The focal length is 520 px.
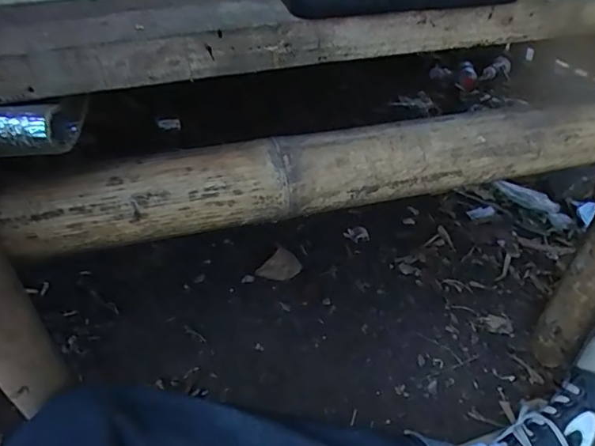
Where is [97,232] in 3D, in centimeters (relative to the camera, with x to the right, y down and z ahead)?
(-14.2, 0.7, 38.2)

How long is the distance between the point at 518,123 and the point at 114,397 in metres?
0.404

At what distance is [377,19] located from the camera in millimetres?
338

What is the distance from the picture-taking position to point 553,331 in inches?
29.85

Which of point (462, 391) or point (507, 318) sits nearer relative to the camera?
point (462, 391)

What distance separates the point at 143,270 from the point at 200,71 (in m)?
0.609

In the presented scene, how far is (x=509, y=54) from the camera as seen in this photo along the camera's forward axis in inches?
68.99

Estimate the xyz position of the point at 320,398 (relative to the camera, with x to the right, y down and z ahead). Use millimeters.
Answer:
(34, 250, 737)

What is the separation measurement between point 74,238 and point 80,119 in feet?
0.286

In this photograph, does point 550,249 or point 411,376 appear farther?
point 550,249

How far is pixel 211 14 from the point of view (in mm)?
335

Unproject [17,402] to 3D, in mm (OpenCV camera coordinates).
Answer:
(-212, 136, 409)

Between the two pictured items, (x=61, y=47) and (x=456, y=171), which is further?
(x=456, y=171)

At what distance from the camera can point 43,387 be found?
16.03 inches

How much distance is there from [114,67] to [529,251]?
90.8 centimetres

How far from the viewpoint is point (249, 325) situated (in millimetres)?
809

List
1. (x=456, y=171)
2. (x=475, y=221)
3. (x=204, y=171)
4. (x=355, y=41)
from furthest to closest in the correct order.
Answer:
1. (x=475, y=221)
2. (x=456, y=171)
3. (x=204, y=171)
4. (x=355, y=41)

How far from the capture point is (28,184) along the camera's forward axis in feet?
1.226

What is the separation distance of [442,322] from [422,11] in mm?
596

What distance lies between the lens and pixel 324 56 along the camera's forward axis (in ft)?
1.129

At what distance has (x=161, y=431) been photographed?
0.397m

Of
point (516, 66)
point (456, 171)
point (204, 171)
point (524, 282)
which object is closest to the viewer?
point (204, 171)

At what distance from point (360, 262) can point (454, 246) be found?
0.690 ft
